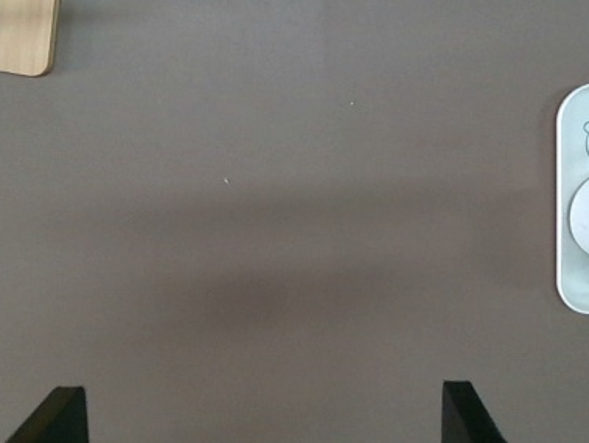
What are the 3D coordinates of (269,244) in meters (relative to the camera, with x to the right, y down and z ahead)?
(-0.022, 0.020, 0.554)

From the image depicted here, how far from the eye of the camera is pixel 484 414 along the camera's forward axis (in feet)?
0.44

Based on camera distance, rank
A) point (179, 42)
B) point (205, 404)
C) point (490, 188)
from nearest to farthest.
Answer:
1. point (179, 42)
2. point (490, 188)
3. point (205, 404)

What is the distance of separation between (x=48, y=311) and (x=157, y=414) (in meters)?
0.14

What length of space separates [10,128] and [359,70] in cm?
30.8

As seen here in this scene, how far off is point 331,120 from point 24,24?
0.27 m

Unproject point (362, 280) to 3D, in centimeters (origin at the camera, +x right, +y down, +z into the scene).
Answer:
(6.4, 5.4, 56.6)

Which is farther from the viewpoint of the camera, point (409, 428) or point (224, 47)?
point (409, 428)

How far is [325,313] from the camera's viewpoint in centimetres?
57.2

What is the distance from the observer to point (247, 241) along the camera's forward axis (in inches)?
21.76

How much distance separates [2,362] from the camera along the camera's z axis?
571 mm

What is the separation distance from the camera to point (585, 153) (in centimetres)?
54.4

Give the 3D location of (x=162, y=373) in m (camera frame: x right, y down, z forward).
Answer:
(-0.124, 0.142, 0.580)

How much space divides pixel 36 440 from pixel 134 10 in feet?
1.45

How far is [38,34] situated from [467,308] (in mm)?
454

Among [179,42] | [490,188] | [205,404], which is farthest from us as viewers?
[205,404]

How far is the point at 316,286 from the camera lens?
566 millimetres

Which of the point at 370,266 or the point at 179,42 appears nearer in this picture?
the point at 179,42

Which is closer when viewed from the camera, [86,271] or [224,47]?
[224,47]

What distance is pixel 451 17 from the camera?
1.679 ft

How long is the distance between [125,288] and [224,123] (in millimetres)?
176

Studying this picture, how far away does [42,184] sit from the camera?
20.98 inches

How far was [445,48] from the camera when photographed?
51.8 cm
